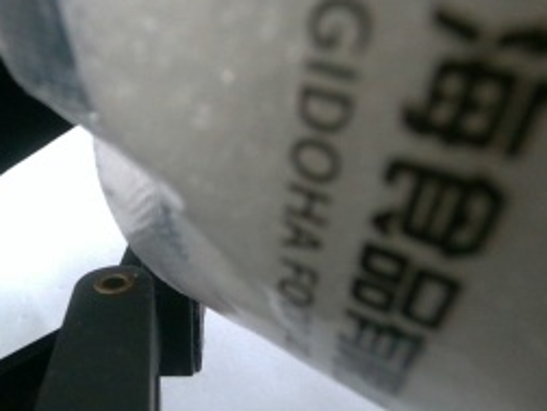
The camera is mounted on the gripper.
<question>The point at column 85, row 146 is it farther from camera than the point at column 64, row 294? (yes/no)</question>
<answer>yes</answer>
<question>How far back from the lens is the point at column 70, row 159? Give it in cm.</question>
<answer>about 34.8 centimetres</answer>
<question>From the camera's point of view, how much farther is the point at column 44, row 320 than the point at column 218, row 403? Give it in cm.</question>
<answer>about 4.9 centimetres</answer>
